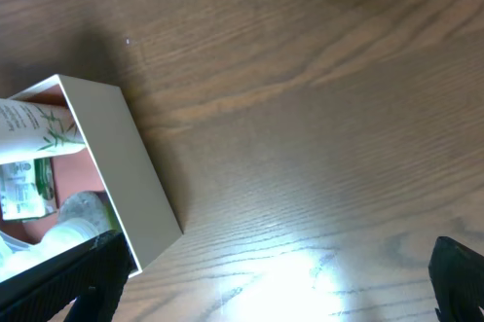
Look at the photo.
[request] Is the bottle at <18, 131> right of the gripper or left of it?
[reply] I'm going with left.
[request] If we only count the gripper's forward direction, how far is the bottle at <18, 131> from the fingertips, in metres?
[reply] 0.164 metres or so.
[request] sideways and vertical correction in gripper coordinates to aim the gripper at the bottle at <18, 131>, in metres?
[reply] The gripper should go 0.210 metres to the left and 0.025 metres down.
